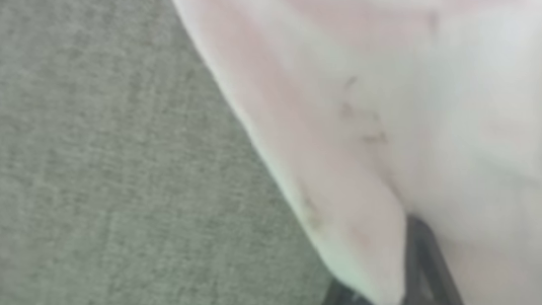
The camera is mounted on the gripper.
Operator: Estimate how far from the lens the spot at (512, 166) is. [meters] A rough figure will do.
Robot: Approx. 0.08 m
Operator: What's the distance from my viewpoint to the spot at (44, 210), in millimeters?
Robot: Approx. 116 mm
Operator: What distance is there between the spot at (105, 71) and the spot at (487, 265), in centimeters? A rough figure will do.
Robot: Approx. 8 cm
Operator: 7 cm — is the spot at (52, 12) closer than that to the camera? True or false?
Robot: False
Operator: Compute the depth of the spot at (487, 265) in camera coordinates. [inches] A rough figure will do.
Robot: Approx. 3 in
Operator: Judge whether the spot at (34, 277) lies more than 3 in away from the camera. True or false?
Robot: True
